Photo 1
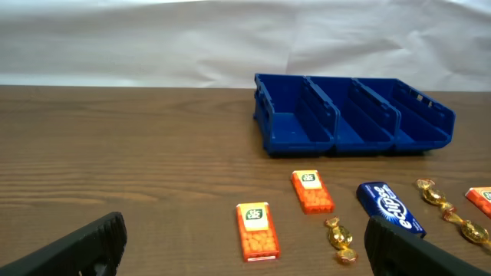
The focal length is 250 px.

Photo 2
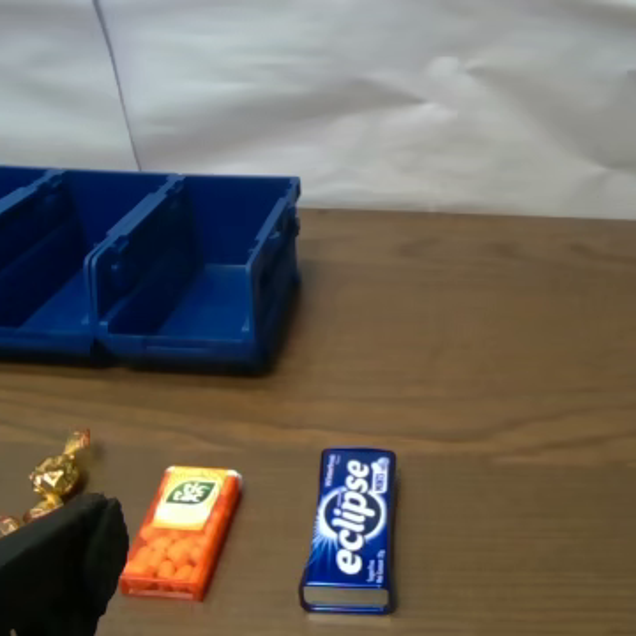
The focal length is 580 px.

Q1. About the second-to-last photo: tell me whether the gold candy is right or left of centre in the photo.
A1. right

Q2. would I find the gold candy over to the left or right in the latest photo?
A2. left

